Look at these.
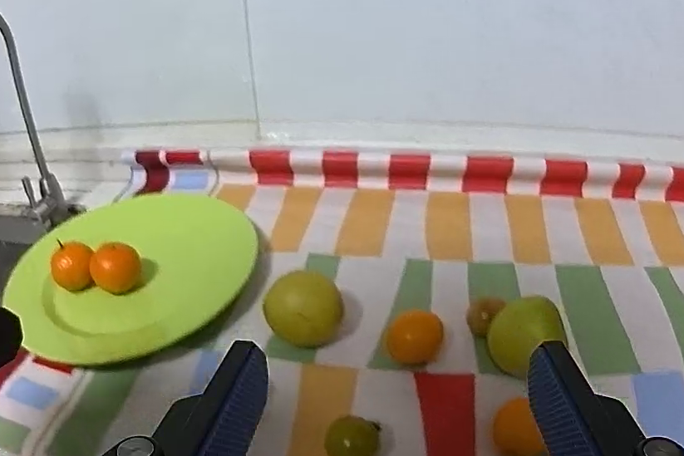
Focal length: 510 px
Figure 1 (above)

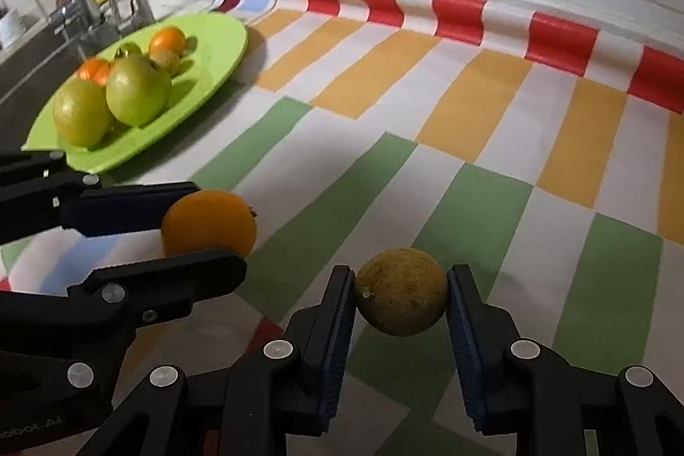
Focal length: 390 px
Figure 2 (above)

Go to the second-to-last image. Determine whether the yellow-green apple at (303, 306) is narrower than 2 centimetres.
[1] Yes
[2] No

2

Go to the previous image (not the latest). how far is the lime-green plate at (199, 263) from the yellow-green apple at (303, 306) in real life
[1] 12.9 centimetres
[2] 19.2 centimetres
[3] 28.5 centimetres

1

